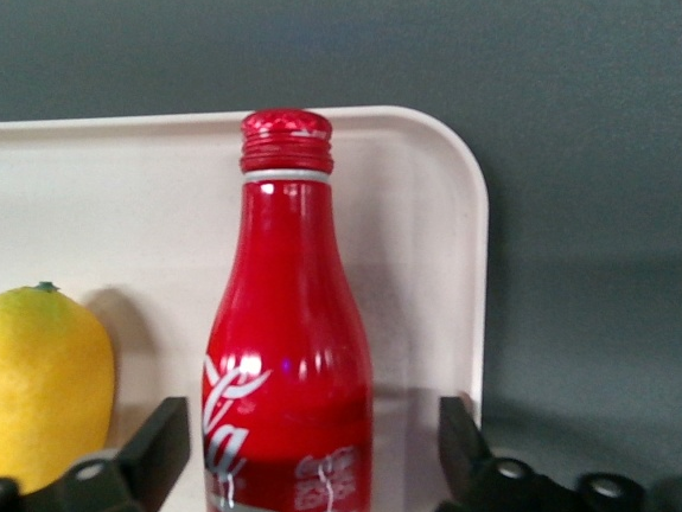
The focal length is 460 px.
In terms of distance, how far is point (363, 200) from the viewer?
16.9 centimetres

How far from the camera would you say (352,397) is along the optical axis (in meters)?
0.130

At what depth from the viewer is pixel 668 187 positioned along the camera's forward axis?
151 mm

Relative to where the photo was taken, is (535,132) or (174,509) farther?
(174,509)

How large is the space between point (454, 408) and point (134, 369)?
13.0cm

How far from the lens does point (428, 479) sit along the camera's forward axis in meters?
0.165

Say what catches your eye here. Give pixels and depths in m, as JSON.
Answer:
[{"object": "yellow lemon", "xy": [30, 382], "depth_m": 0.139}, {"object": "coke bottle", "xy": [291, 322], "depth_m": 0.126}, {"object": "beige tray", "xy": [131, 192], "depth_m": 0.187}]

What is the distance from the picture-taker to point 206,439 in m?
0.131

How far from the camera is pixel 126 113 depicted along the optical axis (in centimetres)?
18.9

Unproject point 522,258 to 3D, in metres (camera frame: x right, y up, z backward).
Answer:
(0.064, -0.001, -0.160)

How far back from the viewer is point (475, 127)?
163mm

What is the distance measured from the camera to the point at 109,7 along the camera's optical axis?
19.0cm

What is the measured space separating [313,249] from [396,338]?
0.055 metres

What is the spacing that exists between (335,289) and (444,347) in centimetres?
5.4

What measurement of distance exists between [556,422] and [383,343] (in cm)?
6.5

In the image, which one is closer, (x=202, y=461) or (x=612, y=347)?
(x=612, y=347)

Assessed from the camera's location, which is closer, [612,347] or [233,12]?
[612,347]

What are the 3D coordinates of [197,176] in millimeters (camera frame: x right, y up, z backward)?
(-57, 32, -181)
